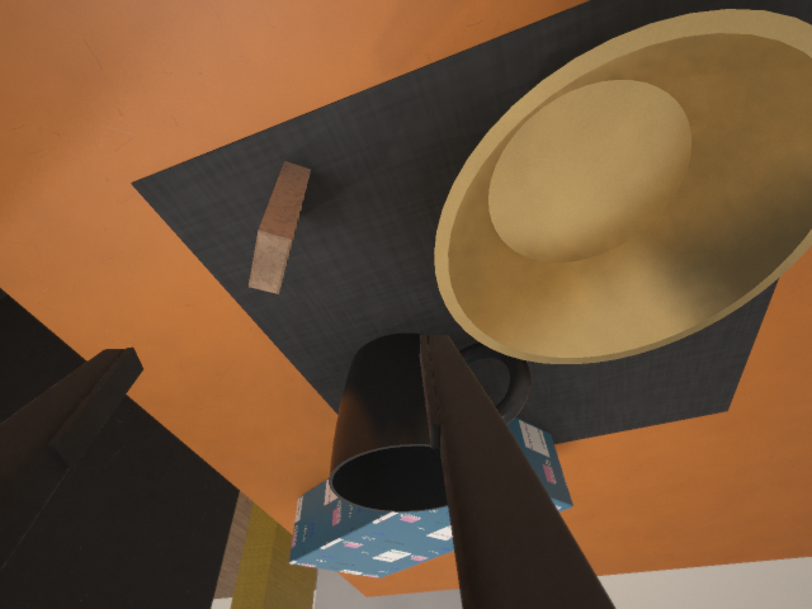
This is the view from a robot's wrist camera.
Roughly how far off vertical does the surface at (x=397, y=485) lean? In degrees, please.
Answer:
2
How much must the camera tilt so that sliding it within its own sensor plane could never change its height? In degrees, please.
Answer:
44
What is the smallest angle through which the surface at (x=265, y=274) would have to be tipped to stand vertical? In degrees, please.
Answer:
90
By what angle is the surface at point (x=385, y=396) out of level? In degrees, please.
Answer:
86
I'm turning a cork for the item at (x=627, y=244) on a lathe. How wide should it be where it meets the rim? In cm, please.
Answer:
13
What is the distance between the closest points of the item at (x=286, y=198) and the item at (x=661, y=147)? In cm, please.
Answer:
5
